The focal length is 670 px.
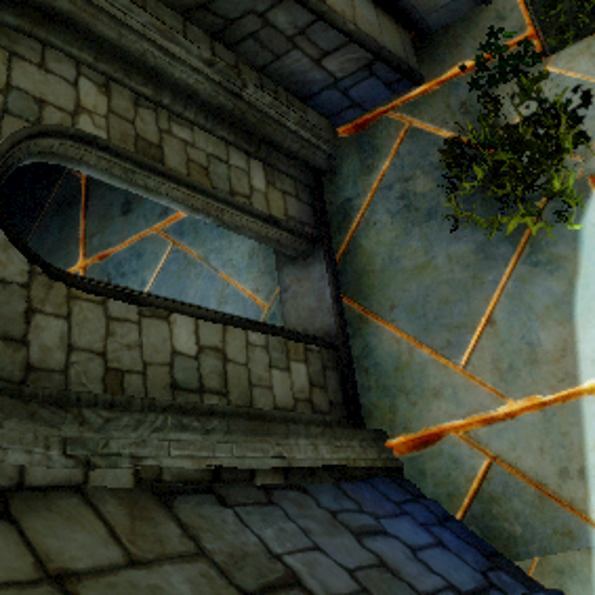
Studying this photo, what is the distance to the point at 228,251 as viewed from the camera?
21.6 ft

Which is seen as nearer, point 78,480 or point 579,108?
point 78,480

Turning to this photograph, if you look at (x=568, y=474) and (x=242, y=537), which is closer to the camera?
(x=242, y=537)

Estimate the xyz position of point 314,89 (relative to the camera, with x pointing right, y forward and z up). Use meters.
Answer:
(0.15, 5.51, 1.78)

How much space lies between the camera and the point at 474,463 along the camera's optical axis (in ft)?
15.6

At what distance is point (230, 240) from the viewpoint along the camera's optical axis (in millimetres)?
6613

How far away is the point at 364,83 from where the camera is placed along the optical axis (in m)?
5.51

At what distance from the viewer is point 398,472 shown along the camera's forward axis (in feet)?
16.4

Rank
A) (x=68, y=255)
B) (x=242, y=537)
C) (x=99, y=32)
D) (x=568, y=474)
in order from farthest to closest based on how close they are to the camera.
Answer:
(x=68, y=255) → (x=568, y=474) → (x=99, y=32) → (x=242, y=537)

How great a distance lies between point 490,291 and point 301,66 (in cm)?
231

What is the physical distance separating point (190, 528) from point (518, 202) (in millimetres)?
3021

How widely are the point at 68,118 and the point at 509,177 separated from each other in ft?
10.0

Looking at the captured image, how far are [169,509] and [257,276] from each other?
335 cm

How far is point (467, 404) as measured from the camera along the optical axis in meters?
4.84

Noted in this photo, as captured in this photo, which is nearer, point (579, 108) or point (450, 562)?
point (450, 562)

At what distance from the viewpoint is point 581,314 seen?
4443mm

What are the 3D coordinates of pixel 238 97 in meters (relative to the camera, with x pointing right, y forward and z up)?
(-0.43, 5.01, 1.54)

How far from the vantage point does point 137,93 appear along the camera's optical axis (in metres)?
4.42

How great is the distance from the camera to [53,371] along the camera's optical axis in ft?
11.1

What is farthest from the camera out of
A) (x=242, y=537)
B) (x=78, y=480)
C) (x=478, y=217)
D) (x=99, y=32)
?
(x=478, y=217)

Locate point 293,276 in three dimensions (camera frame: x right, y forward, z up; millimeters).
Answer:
(-7, 5849, 218)

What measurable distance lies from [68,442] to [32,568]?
0.69 meters

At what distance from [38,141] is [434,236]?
2.93 m
